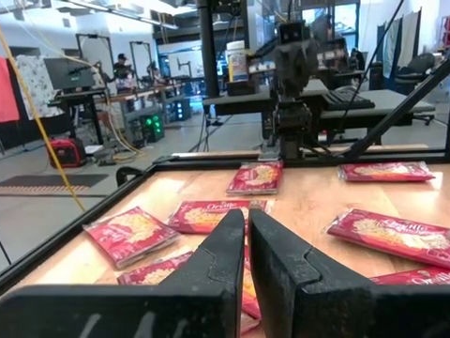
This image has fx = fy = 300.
1. Which way and how far, horizontally and vertically, to line the fingers up with the red popcorn bag seen at (442,247)?
a: 255 millimeters right; 154 millimeters up
b: 255 millimeters left; 154 millimeters up
c: 255 millimeters right; 154 millimeters down
d: 255 millimeters left; 154 millimeters down
c
2. Find the depth of the red popcorn bag seen at (442,247).
a: 362 millimeters
b: 188 millimeters
a
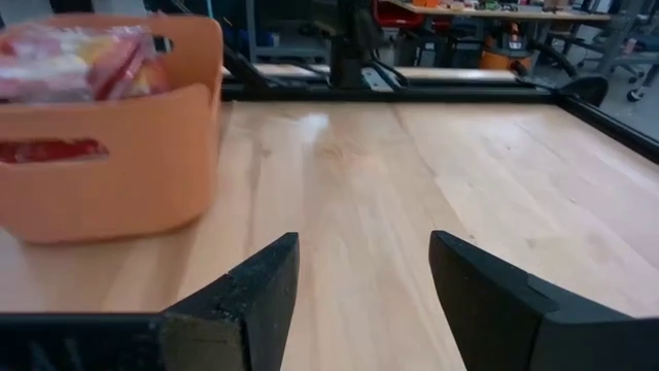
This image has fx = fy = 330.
3. Find the depth of the orange basket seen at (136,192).
a: 231 millimeters
b: 496 millimeters
c: 108 millimeters
a
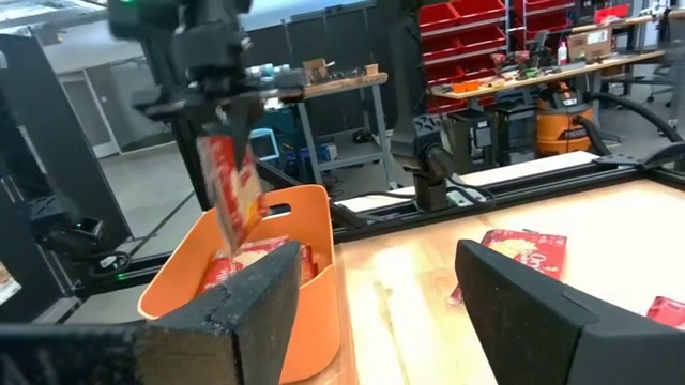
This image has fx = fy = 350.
4. Find the depth of the red popcorn bag seen at (536,249).
a: 270 millimeters
b: 438 millimeters
c: 102 millimeters
d: 166 millimeters
b
